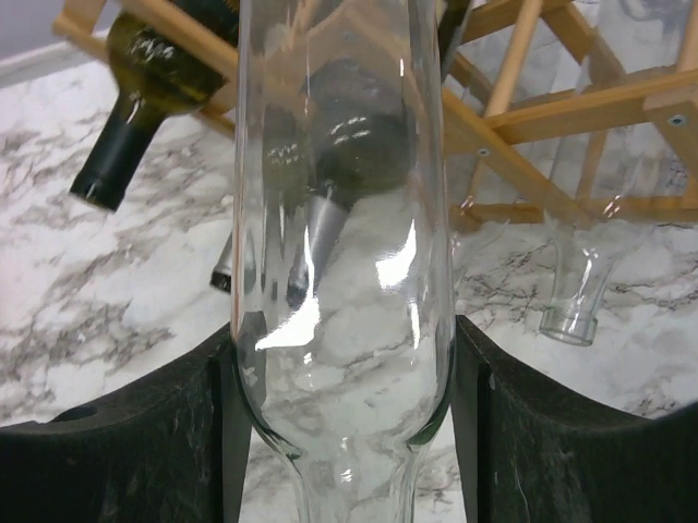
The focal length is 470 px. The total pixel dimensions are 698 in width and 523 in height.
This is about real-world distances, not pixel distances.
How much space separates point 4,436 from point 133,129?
0.309 m

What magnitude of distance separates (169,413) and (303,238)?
1.85 inches

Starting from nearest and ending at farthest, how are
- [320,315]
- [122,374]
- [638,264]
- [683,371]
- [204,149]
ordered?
[320,315] → [683,371] → [638,264] → [122,374] → [204,149]

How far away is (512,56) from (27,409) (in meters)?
0.498

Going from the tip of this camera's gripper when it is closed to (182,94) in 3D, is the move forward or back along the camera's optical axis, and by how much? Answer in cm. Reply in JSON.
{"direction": "forward", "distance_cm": 17.9}

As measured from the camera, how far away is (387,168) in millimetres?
113

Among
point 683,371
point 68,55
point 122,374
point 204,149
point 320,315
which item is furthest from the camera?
point 68,55

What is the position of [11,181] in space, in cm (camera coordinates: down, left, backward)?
(-8.4, 35.3, -51.0)

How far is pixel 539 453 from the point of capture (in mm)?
61

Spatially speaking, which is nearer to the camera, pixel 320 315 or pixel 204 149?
pixel 320 315

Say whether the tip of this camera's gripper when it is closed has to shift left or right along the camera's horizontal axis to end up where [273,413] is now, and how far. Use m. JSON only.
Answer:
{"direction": "left", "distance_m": 0.021}

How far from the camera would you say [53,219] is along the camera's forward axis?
0.491 metres

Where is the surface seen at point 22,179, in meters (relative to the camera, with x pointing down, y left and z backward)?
(-0.086, 0.341, -0.509)

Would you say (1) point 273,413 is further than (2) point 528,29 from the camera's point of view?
No

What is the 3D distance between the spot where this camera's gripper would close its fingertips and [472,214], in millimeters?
275

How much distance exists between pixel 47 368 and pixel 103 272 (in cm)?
10.0

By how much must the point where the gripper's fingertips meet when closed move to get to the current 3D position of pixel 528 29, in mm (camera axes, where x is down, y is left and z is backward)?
(-165, -110, -140)

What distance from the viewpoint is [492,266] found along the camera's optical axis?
41.7 cm

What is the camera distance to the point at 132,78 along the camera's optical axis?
0.314 metres

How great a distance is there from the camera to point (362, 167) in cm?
11.2

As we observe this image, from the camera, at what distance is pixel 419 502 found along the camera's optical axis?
377 mm

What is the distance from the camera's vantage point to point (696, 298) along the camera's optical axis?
38.5 cm

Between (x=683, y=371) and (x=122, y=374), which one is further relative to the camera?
(x=122, y=374)

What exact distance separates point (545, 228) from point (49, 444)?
1.400 feet

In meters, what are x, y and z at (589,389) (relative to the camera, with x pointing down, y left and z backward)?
(0.106, -0.200, -0.380)

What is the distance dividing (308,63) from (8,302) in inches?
19.25

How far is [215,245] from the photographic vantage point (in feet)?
1.505
